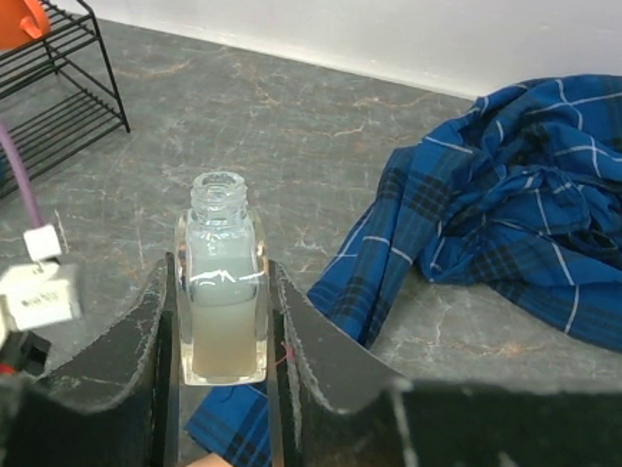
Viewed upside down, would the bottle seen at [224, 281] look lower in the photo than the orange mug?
no
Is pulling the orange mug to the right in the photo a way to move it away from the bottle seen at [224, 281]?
no
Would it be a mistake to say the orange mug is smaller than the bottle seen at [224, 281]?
yes
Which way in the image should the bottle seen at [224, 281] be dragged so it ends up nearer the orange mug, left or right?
left
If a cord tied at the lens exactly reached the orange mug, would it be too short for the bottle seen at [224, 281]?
no
